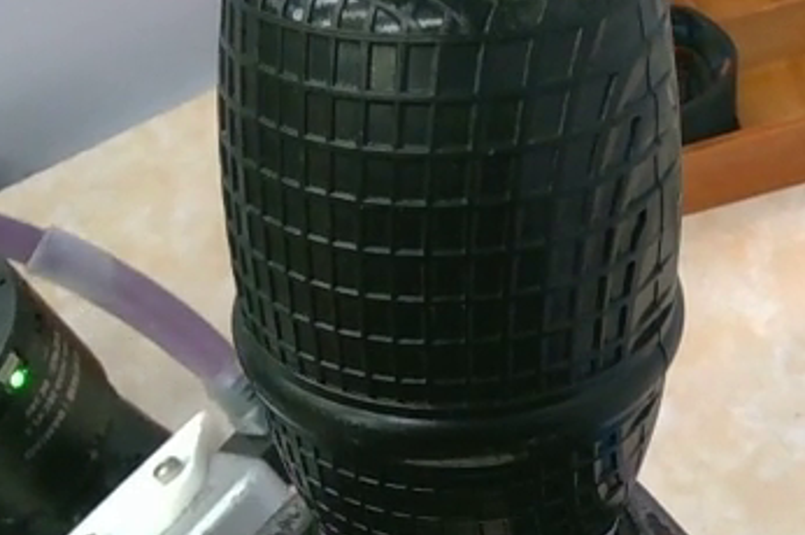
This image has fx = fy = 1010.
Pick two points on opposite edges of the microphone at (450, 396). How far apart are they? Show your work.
True span: about 3.7 cm
Edge pixels: (261, 402), (661, 390)
Span in pixels = sqrt((661 - 261)^2 + (402 - 390)^2) = 400 px
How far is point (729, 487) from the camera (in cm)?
46.7
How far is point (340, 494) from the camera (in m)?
0.097
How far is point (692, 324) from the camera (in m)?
0.516
